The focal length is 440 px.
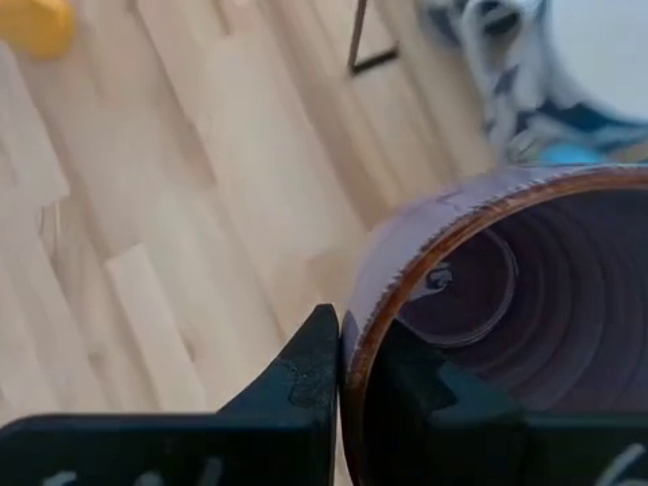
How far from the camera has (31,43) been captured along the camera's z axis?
16.30 inches

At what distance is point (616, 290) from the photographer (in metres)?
0.13

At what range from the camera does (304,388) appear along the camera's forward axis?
64 millimetres

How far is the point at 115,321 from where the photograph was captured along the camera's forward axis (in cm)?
41.9

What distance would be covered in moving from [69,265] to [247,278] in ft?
0.59

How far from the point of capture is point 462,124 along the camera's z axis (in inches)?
17.14

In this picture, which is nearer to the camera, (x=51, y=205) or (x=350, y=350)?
(x=350, y=350)

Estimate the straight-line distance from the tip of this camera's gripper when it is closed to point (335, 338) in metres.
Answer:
0.03

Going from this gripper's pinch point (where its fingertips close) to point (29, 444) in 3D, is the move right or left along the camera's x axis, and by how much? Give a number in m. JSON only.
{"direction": "left", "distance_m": 0.030}

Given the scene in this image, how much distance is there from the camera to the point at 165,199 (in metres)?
0.43

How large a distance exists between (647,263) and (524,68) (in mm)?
120

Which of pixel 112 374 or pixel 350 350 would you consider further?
pixel 112 374

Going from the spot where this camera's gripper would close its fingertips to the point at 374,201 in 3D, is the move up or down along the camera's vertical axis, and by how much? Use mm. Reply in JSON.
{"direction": "up", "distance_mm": 59}

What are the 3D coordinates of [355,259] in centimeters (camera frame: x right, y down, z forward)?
(3.0, 1.6, 42.4)

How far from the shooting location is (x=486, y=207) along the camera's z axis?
7.7 centimetres

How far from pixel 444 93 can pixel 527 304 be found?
33.8 cm

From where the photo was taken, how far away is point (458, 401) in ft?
0.20

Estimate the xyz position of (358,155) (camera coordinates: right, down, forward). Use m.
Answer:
(0.034, -0.086, 0.433)

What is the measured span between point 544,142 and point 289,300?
26.8 cm

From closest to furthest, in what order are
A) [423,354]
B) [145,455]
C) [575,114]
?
[145,455] → [423,354] → [575,114]

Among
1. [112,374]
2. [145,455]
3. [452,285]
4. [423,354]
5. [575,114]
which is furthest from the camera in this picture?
[112,374]

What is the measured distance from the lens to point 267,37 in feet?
1.46

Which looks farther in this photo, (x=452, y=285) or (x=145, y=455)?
(x=452, y=285)

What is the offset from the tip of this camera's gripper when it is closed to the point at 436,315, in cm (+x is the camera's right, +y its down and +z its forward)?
(3.4, 0.7, 5.0)

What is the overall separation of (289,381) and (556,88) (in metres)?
0.18

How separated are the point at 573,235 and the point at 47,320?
45.8 cm

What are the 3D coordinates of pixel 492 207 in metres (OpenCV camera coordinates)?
(0.029, -0.006, 0.076)
